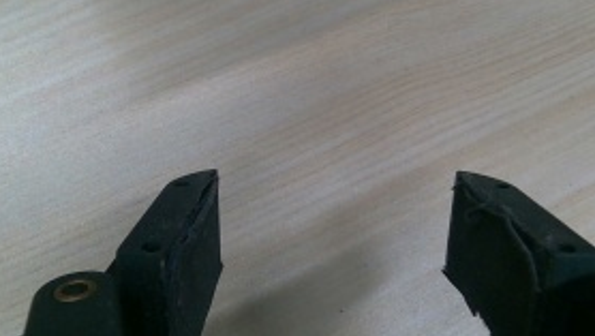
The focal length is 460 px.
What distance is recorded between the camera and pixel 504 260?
7.8 centimetres

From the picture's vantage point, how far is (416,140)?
13.9cm

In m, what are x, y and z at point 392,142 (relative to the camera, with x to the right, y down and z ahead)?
(0.028, -0.008, 0.137)

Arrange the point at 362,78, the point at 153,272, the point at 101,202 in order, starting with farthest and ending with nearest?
the point at 362,78
the point at 101,202
the point at 153,272

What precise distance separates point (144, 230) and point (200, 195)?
13mm

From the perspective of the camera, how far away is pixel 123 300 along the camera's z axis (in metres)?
0.069

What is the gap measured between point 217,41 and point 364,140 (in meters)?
0.052

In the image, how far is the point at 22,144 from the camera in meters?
0.121

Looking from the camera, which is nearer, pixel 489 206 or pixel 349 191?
pixel 489 206

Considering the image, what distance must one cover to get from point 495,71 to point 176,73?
0.100 m

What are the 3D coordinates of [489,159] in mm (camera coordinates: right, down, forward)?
(58, -3, 141)

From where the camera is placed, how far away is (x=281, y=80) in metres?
0.138

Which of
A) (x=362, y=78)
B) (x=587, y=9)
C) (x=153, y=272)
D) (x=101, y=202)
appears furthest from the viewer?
(x=587, y=9)

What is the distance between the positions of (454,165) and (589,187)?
4.4cm

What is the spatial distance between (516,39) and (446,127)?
0.043m

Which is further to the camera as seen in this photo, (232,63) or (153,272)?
(232,63)

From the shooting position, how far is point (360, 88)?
0.141 m

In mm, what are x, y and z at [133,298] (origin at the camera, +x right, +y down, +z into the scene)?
(-25, 20, 69)

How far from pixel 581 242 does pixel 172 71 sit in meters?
0.108

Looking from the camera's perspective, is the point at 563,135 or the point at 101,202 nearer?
the point at 101,202

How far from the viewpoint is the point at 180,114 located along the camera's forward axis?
0.426 ft

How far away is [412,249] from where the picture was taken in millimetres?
129

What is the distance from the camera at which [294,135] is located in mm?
133
